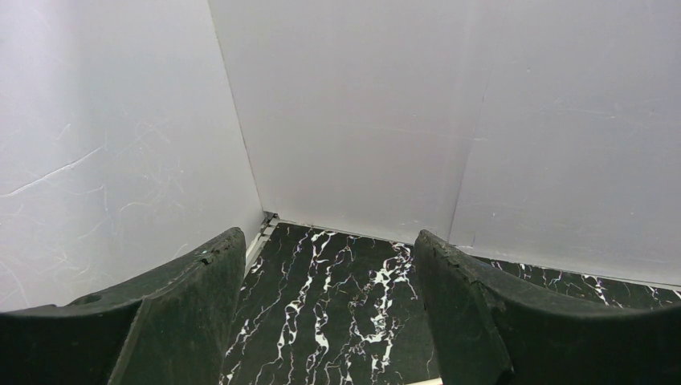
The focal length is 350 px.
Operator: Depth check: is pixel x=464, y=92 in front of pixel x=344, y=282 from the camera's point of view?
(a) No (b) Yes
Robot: (b) Yes
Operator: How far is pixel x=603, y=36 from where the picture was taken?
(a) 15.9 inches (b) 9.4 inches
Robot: (a) 15.9 inches
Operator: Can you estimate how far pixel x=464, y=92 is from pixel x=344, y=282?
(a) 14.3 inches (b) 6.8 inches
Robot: (a) 14.3 inches
